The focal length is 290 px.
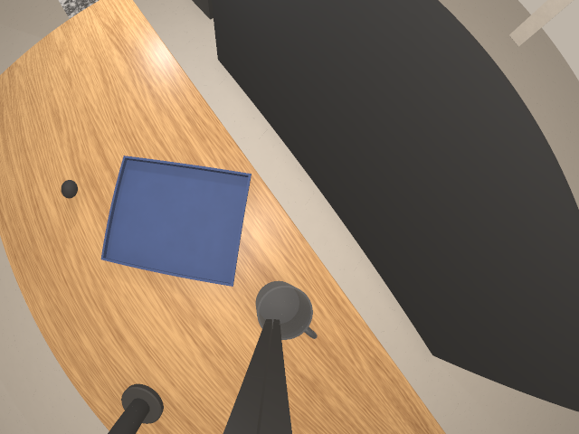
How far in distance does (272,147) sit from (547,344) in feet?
4.173

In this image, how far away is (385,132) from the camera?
65.1cm

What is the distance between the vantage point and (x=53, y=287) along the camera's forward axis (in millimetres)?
465

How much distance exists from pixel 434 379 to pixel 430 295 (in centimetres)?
69.0

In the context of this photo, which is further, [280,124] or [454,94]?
[280,124]

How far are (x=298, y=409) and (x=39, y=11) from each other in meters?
2.970

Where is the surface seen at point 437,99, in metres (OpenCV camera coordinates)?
(0.275, -0.218, 0.455)

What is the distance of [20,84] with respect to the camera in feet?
1.687

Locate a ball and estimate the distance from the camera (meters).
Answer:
(69, 189), 0.471 meters

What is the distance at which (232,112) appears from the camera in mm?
1288

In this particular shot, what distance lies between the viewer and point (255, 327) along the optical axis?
518 mm

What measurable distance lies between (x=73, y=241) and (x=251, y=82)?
980 mm

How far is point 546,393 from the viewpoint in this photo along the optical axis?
513 mm

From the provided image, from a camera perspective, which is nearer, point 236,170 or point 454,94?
point 454,94

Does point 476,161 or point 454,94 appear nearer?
point 454,94

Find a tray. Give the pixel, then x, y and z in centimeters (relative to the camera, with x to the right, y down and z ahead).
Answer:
(176, 219), at (-21.8, 0.4, 52.7)

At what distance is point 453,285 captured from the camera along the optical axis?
2.488ft

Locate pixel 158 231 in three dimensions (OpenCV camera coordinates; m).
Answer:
(-0.254, 0.029, 0.518)

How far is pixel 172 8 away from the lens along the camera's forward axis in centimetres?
135.4

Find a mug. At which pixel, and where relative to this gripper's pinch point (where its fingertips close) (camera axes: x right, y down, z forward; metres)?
(285, 309), offset (0.001, 0.114, 0.373)
